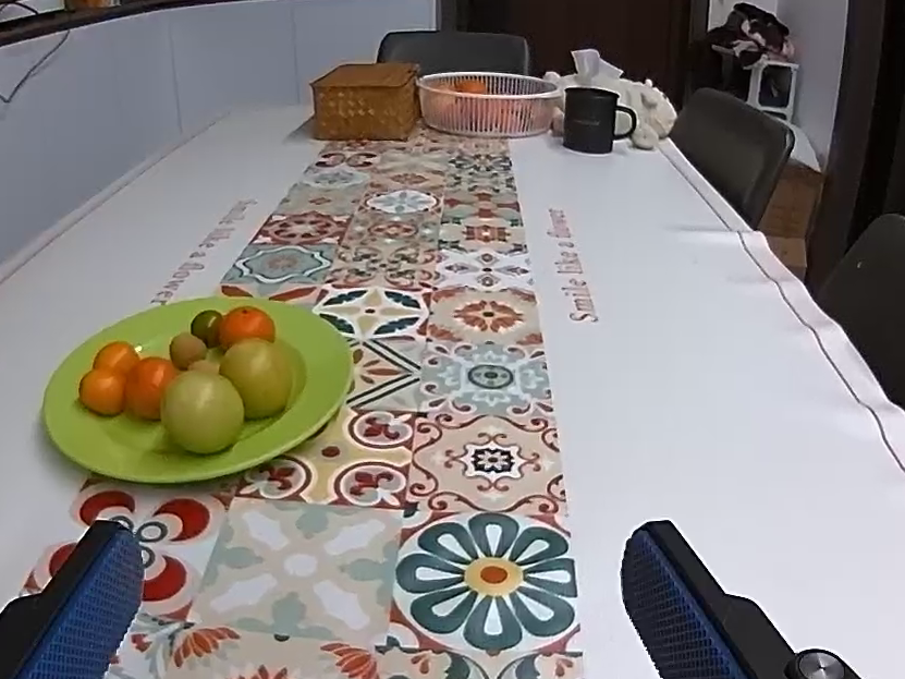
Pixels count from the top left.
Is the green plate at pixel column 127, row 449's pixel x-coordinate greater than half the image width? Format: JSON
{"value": "no"}
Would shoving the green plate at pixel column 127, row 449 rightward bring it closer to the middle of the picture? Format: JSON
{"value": "yes"}
